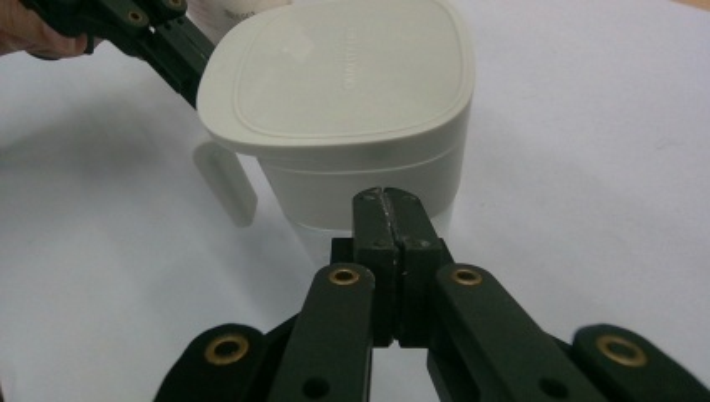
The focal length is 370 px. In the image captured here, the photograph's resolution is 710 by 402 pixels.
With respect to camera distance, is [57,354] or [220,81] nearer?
[220,81]

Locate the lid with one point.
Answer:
[339, 72]

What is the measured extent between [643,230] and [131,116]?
36.4 cm

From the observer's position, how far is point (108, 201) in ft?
0.833

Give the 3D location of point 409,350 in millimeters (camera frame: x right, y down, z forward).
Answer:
(26, 71, 171)

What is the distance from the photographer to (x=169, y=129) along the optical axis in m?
0.285

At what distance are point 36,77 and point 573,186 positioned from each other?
472 millimetres

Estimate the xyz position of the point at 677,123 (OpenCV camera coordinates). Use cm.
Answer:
(19.7, -4.7, 22.0)

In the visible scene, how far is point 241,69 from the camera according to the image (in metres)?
0.112

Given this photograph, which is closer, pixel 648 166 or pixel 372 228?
pixel 372 228

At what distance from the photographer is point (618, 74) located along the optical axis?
249mm

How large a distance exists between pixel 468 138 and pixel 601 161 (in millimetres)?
78

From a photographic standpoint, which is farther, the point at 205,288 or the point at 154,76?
the point at 154,76

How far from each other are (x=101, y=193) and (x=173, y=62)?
0.158 meters

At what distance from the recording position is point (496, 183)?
215mm

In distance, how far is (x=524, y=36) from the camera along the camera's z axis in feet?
0.945

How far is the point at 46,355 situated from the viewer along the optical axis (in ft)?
0.649

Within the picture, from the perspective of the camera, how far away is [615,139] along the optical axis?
22.0 centimetres
